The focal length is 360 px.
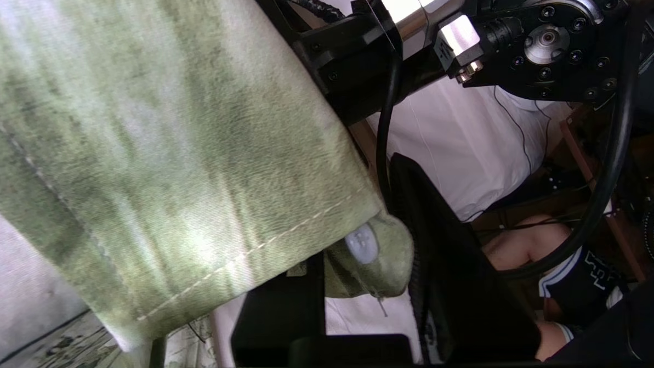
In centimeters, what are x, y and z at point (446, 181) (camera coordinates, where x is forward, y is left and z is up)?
(97.7, -32.5, 0.7)

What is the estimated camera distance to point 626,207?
2.535 ft

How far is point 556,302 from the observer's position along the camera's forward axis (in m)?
1.082

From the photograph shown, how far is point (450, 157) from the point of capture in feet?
3.149

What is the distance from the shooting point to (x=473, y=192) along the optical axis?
3.204 feet

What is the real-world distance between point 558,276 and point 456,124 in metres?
0.546

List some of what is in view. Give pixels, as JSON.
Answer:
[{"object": "white button", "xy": [362, 243]}, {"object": "shirt", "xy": [154, 147]}]

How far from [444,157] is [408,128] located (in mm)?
124

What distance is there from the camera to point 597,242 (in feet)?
3.460

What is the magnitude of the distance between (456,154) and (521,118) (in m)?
0.263

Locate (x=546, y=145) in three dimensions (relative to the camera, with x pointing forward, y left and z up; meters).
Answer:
(1.141, -0.702, 0.122)

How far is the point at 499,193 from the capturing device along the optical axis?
38.93 inches

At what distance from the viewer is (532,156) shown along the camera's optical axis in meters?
1.103

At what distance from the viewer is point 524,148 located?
3.460 ft
